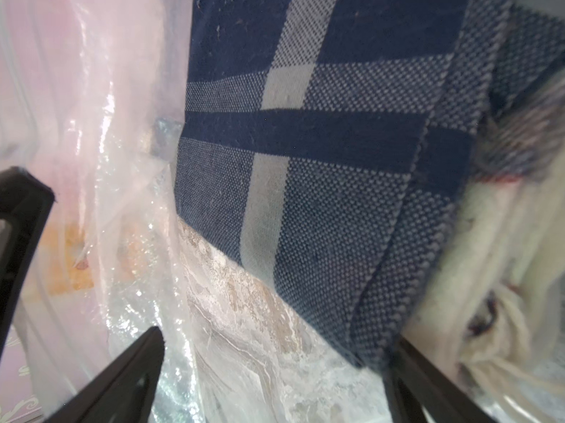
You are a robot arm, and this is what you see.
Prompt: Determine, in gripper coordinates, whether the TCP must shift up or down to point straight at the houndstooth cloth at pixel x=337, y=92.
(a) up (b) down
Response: a

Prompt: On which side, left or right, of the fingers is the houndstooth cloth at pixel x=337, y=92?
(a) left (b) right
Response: b

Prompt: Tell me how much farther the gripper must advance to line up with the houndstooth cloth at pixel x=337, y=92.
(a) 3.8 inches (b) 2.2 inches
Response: b

